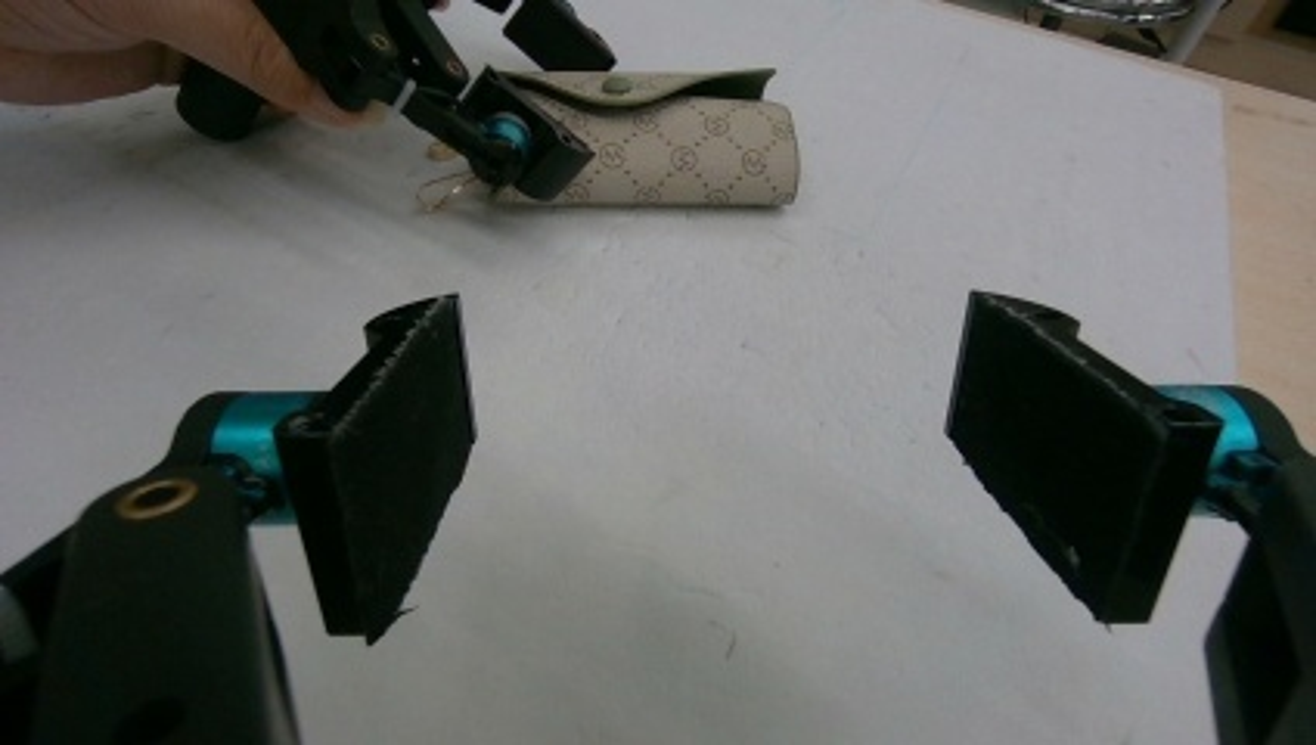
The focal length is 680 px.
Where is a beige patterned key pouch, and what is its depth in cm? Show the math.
Position in the image: (687, 138)
Endpoints: (647, 77), (648, 204)
Size in pixels = √((648 − 647)² + (204 − 77)²) = 127 px
True size ≈ 4.4 cm
Distance = focal length × true size ÷ size in pixels = 680 × 4.4 ÷ 127 = 23.6 cm
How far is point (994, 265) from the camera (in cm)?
22.9
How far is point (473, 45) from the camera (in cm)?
30.9
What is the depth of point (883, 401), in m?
0.185
